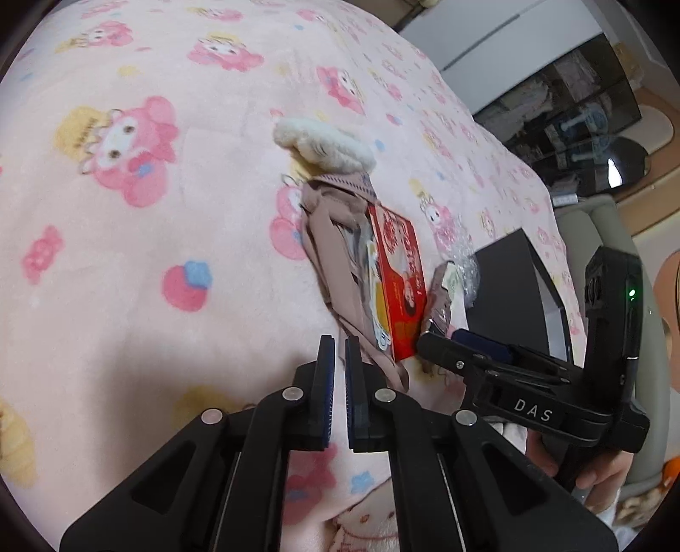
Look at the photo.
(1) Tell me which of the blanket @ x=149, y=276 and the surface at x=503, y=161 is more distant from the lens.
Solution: the surface at x=503, y=161
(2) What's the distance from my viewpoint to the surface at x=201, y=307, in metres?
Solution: approx. 0.127 metres
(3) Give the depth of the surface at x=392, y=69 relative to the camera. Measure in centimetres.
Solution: approx. 49.3 centimetres
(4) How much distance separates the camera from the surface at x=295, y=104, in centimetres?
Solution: approx. 22.0 centimetres
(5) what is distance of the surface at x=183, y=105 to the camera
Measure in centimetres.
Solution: approx. 14.0 centimetres
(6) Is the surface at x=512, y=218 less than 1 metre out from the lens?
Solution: yep
